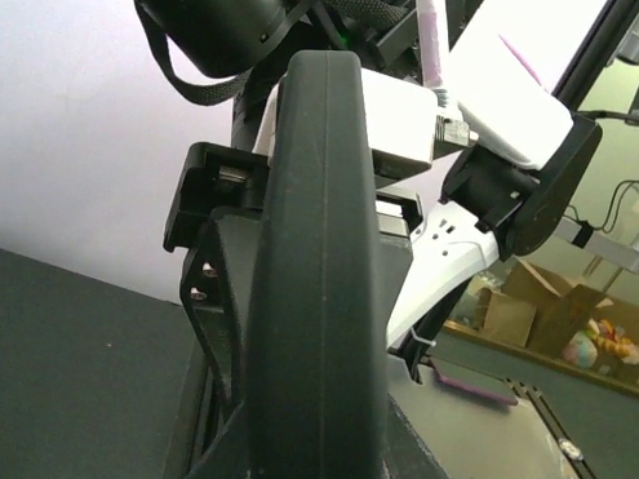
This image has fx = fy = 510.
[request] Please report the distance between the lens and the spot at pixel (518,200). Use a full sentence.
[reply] Looking through the camera, the spot at pixel (518,200) is about 42 cm away.
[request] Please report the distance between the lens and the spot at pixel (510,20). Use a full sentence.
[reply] Looking through the camera, the spot at pixel (510,20) is about 62 cm away.
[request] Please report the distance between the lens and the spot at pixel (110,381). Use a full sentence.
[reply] Looking through the camera, the spot at pixel (110,381) is about 53 cm away.
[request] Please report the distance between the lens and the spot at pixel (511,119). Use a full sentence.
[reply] Looking through the camera, the spot at pixel (511,119) is about 37 cm away.
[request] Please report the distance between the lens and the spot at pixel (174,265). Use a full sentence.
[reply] Looking through the camera, the spot at pixel (174,265) is about 74 cm away.
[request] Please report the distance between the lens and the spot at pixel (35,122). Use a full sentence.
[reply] Looking through the camera, the spot at pixel (35,122) is about 63 cm away.
